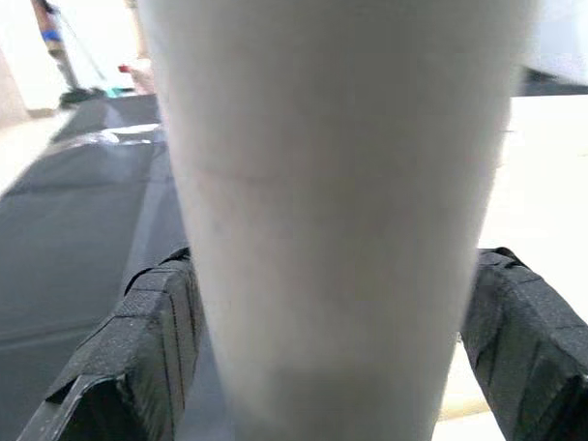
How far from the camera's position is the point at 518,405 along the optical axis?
6.8cm

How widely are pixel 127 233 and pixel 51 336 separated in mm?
101

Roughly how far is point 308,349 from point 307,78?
0.127 feet

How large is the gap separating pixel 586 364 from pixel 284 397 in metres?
0.045

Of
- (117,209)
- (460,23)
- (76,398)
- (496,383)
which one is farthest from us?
(117,209)

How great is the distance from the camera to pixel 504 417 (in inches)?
2.83

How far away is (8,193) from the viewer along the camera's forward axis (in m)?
0.370

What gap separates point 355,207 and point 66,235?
1.058 ft

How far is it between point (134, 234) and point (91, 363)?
26.3 cm

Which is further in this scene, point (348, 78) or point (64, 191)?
point (64, 191)

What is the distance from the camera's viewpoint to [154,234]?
30.3 cm

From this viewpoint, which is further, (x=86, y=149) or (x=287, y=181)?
(x=86, y=149)

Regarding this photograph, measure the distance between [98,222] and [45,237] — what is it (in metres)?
0.039

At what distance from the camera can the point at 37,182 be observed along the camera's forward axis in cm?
38.7

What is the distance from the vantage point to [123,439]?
0.060m

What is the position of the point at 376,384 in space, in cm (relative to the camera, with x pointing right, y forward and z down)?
(1.3, 6.0, 2.5)

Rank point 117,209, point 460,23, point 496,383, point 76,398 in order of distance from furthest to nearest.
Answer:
point 117,209
point 496,383
point 76,398
point 460,23

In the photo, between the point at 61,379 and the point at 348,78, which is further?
the point at 61,379

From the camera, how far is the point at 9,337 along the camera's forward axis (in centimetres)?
22.1

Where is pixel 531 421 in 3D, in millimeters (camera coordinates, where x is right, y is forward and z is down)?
(39, 64, 33)

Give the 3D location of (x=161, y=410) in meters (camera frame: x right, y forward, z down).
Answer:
(-0.023, 0.067, 0.033)

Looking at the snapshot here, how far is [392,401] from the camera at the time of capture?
0.205ft

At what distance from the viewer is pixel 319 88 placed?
3.4 cm
